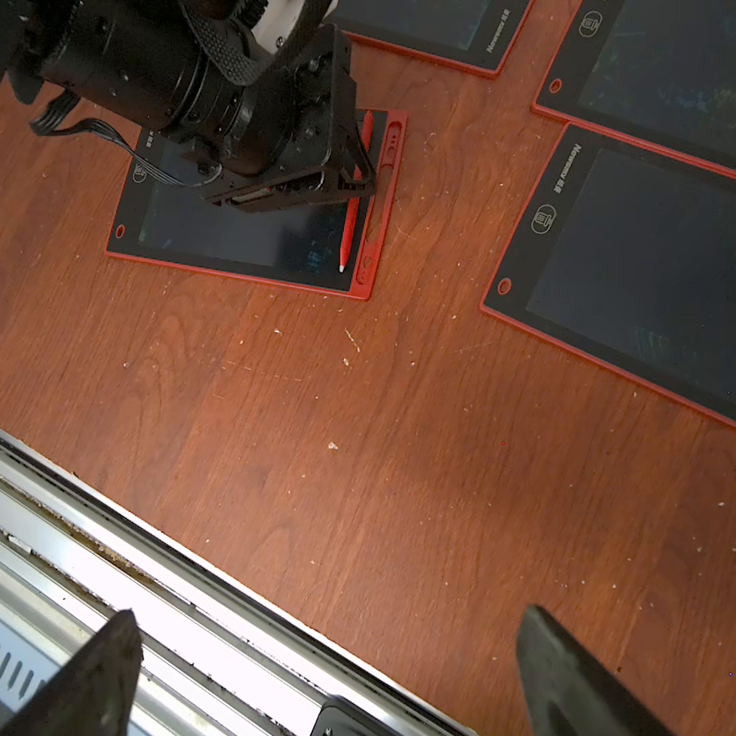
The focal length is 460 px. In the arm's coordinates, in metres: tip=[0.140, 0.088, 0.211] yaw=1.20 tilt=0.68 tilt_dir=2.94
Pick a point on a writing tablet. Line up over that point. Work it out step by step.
Writing tablet: at (455, 21)
Going straight down, the gripper lands at: (384, 534)
Offset right in the picture ≈ 0.060 m
Offset up in the picture ≈ 0.347 m
Picture right, in the arm's axes = (cos(yaw), sin(yaw)) = (cos(1.20), sin(1.20)) = (0.362, 0.932)
Picture up, in the arm's axes = (-sin(yaw), cos(yaw)) = (-0.932, 0.362)
Move = offset right × picture right + offset up × picture up = 0.060 × (0.362, 0.932) + 0.347 × (-0.932, 0.362) = (-0.302, 0.182) m
Target = tip + move = (0.140, 0.088) + (-0.302, 0.182) = (-0.162, 0.270) m
Length of the move = √((-0.302)² + 0.182²) = 0.353 m
Lined up before the move (within 0.02 m)? 0.353 ≥ 0.02, so no
